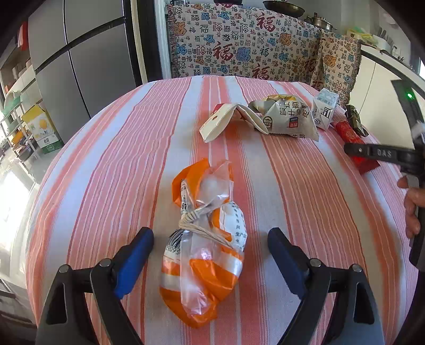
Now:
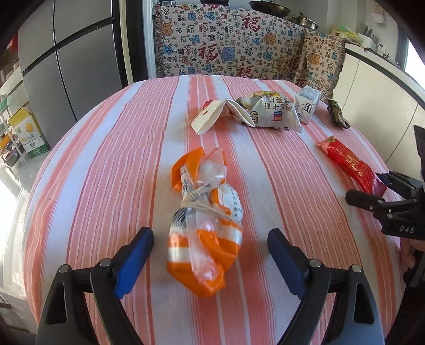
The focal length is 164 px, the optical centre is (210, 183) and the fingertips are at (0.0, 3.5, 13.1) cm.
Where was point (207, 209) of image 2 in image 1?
[206, 233]
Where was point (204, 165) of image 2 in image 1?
[207, 180]
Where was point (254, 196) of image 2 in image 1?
[262, 213]
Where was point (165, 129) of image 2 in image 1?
[172, 134]
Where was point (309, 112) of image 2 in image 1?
[327, 118]
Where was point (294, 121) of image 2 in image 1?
[311, 128]
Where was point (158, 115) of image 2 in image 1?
[166, 119]
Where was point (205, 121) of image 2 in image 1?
[214, 128]
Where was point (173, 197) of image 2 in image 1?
[174, 211]
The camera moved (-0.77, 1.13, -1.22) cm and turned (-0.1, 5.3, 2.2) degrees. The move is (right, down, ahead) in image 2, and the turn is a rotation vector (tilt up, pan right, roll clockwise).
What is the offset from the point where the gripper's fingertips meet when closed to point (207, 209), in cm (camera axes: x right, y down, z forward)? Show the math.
In image 1: (206, 233)
Lens distortion: too large to triangulate
Estimated depth ~ 9.7 cm
Right of the camera = (x - centre x) * depth / focal length = (207 - 210) * 9.7 / 164 = -0.2 cm
Down from the camera = (y - centre y) * depth / focal length = (209 - 183) * 9.7 / 164 = 1.5 cm
From the fingertips = (right, down, depth) - fingertips = (-0.2, 1.5, 9.7) - (0.0, 3.5, 13.1) = (-0.2, -2.0, -3.4) cm
Between the fingers? no
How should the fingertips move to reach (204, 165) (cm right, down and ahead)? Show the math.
In image 1: (207, 180)
Lens distortion: small
With the camera's turn undone = (207, 180) rotated by (0.1, -5.3, -2.2) degrees = (192, 180)
Shift in y = 180 - 165 = 15 px
Pixels from centre = 180 - 183 = -3 px
Depth = (focal length * move down - pixels from centre * move ahead) / shift = (164 * 1.13 - (-3) * (-1.22)) / 15 = (185.32 - 3.66) / 15 = 181.66 / 15 = 12.1 cm
Right of the camera = (x - centre x) * depth / focal length = (204 - 210) * 12.1 / 164 = -0.4 cm
Down from the camera = (y - centre y) * depth / focal length = (165 - 183) * 12.1 / 164 = -1.3 cm
From the fingertips = (right, down, depth) - fingertips = (-0.4, -1.3, 12.1) - (0.0, 3.5, 13.1) = (-0.4, -4.8, -1.0) cm
Between the fingers? no
